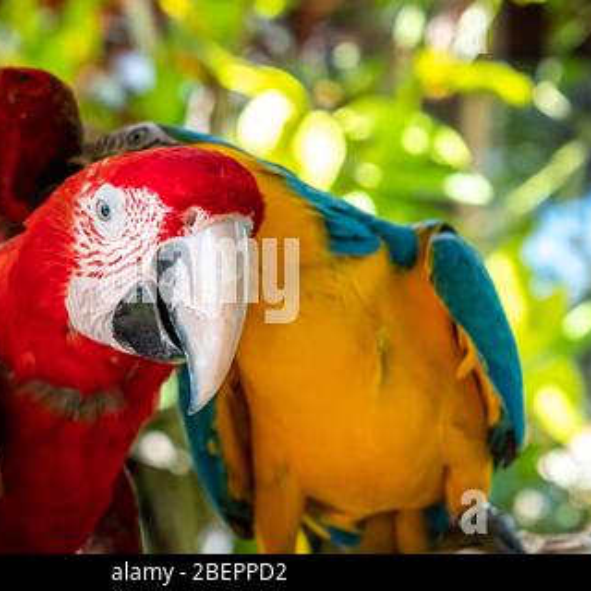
The range from the camera to the scarlet macaw at pixel x=34, y=335 is 766mm.
As far as I can tell, the blue and gold macaw at pixel x=357, y=379 is 833mm from the camera.
For the blue and gold macaw at pixel x=357, y=379, the width is 176mm.
